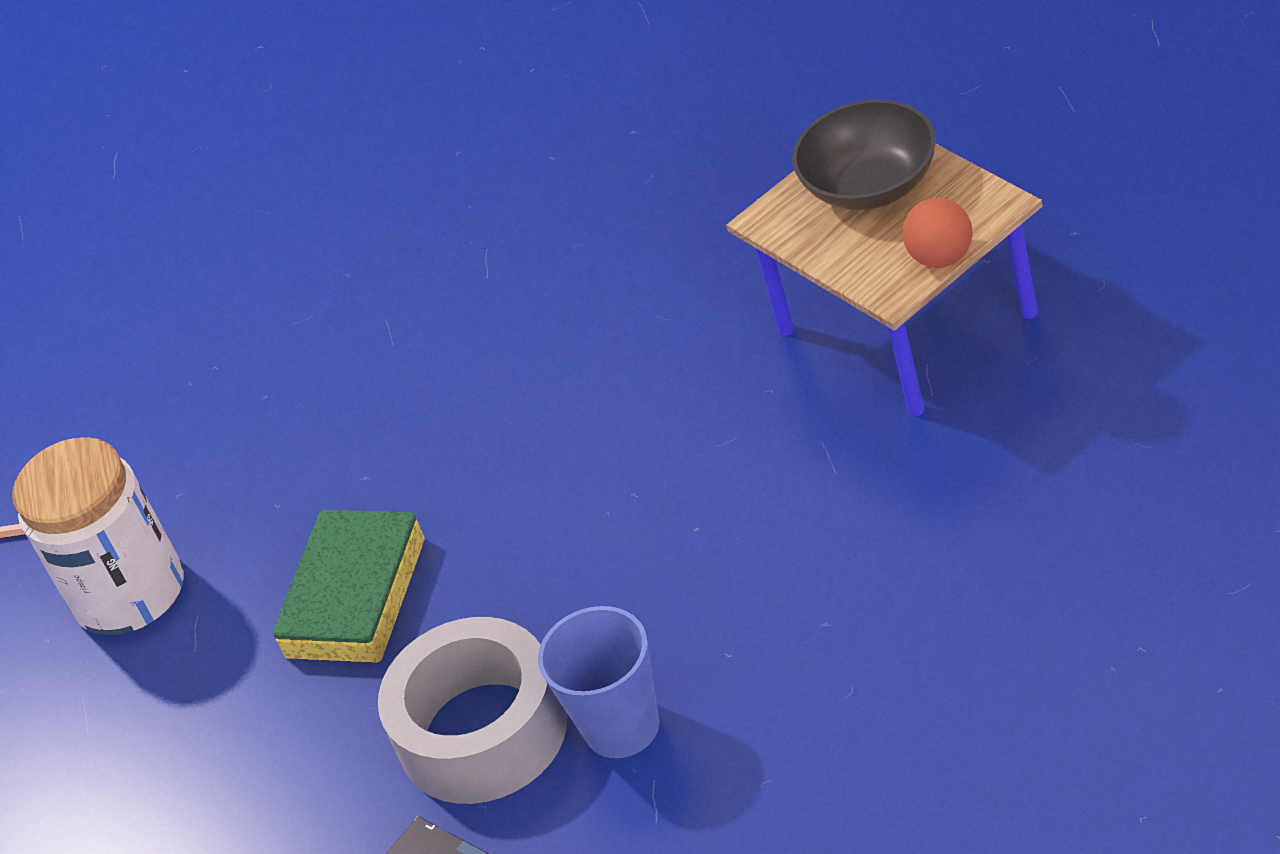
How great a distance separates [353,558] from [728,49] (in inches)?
21.99

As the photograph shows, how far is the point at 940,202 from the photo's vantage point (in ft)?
6.014

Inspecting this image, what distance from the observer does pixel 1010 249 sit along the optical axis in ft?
6.269

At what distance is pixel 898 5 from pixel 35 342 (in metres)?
0.710

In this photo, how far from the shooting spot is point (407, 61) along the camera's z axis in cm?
230.8

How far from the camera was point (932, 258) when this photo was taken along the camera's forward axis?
72.14 inches

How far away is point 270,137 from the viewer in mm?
2282

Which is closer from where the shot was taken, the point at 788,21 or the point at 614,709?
the point at 614,709

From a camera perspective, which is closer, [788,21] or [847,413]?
[847,413]

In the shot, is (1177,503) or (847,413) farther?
(847,413)

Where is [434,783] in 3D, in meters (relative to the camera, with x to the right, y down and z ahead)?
(-0.127, 0.221, 1.775)

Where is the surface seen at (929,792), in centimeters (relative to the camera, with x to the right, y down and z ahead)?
(17.3, 21.8, 170.8)

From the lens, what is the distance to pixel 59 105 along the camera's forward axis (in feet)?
7.798

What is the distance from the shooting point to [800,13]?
7.331 ft

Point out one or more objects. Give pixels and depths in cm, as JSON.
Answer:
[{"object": "jar", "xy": [97, 536], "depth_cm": 187.6}]

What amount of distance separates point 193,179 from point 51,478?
444 millimetres

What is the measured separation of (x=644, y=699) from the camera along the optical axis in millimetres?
1748

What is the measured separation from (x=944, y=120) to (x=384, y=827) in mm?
692
